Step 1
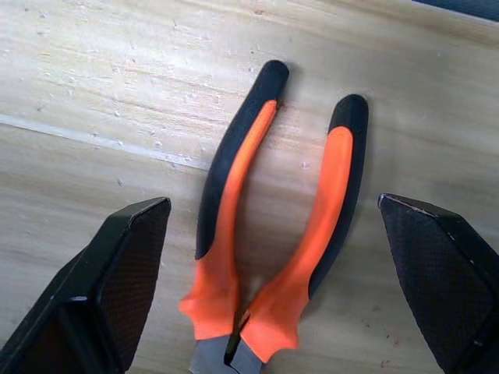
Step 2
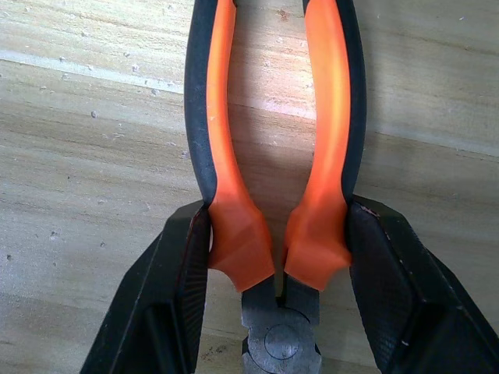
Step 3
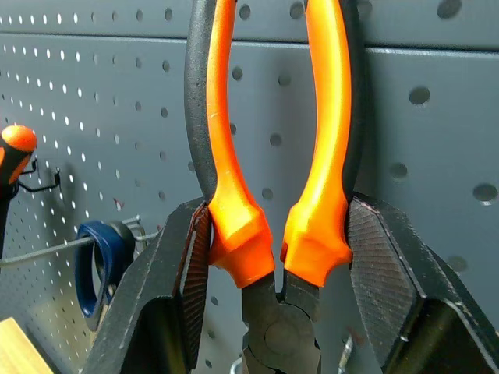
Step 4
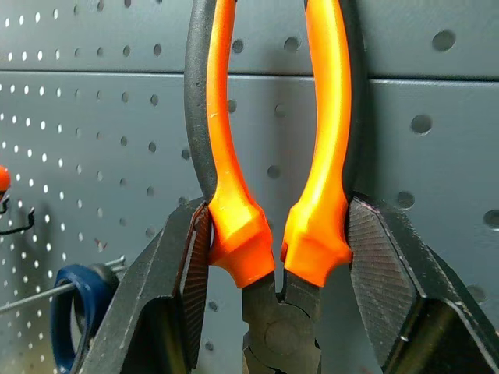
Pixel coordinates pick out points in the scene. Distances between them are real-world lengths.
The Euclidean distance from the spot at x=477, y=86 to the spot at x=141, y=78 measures 14 cm.
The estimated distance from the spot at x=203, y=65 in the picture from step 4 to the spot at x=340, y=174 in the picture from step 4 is 5 cm.
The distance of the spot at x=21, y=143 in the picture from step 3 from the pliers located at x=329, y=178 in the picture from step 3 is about 22 cm.
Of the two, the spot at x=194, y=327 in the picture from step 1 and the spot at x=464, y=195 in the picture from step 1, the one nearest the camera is the spot at x=194, y=327 in the picture from step 1.
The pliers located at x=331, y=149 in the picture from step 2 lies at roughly 9 cm from the camera.
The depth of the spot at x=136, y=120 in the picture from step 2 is 11 cm.
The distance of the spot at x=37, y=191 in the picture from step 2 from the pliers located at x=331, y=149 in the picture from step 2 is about 10 cm.
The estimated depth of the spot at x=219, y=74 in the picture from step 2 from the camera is 9 cm.
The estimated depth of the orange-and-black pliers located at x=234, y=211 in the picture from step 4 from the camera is 8 cm.
